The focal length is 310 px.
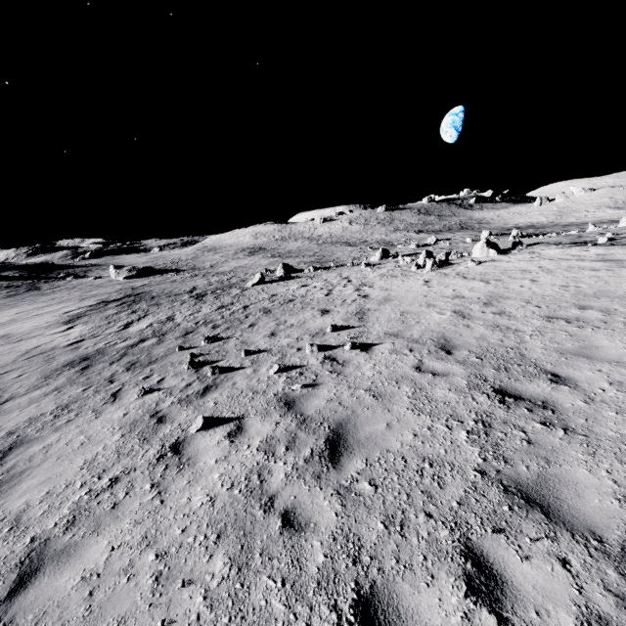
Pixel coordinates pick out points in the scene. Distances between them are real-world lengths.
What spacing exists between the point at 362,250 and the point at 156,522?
46.9m

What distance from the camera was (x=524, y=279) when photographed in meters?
11.9

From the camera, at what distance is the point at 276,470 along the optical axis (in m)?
4.55

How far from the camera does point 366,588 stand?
291 centimetres

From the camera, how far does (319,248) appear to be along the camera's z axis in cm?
6078

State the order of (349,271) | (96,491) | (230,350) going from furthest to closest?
(349,271)
(230,350)
(96,491)

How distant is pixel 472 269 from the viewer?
1602 cm

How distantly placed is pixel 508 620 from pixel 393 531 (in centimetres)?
112

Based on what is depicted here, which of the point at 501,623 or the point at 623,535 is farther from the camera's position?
the point at 623,535

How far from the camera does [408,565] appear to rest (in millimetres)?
3035

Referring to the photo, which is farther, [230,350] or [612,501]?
[230,350]

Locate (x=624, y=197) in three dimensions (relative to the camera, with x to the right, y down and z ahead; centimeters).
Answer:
(6196, -2305, 6225)

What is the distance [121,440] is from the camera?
6.08 metres

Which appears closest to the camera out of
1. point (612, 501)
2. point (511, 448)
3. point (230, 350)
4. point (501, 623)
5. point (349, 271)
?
point (501, 623)

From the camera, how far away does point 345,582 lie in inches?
117

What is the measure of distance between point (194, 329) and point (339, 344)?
8.44 m

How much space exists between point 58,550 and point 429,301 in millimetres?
11424

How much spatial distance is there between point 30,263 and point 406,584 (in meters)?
105

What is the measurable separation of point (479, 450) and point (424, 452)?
0.72m

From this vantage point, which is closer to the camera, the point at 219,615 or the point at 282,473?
the point at 219,615

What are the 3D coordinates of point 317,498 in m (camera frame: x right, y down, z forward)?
(0.06, 2.35, 3.97)

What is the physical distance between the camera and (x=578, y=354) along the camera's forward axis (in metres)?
6.21

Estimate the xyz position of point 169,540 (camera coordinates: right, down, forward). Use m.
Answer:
(-1.71, 2.71, 3.73)
